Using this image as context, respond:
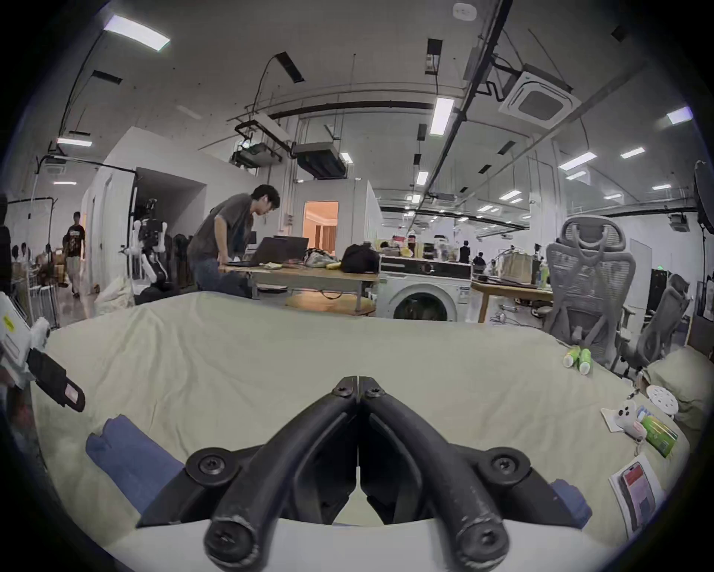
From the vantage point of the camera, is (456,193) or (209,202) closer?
(209,202)

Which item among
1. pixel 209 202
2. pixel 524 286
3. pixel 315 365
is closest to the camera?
pixel 315 365

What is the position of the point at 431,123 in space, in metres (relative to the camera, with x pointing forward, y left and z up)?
(3.014, -1.395, 3.016)

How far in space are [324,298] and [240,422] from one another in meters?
1.527

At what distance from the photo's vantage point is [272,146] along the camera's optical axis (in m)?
4.789

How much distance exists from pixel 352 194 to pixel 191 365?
20.376ft

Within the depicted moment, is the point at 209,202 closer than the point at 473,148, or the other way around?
the point at 209,202

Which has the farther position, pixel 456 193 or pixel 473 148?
pixel 456 193

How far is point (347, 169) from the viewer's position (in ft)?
19.385

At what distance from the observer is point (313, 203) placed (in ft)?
19.689

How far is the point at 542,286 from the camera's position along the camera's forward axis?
1.147m

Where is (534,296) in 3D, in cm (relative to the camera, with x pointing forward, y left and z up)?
(107.6, -117.5, -6.5)

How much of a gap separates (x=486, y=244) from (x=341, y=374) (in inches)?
301.81

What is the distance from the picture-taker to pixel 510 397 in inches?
13.72

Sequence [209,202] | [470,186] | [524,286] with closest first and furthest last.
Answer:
1. [524,286]
2. [209,202]
3. [470,186]

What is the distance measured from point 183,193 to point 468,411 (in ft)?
19.929

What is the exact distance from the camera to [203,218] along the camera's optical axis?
12.376 feet

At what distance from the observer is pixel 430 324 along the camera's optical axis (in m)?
0.897

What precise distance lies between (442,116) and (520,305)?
4137mm

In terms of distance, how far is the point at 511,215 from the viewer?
616.0 cm

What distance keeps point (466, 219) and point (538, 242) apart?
9.538 ft

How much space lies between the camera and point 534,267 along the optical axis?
1.378 meters

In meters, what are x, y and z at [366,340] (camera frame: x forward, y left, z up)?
(0.679, -0.033, -0.177)
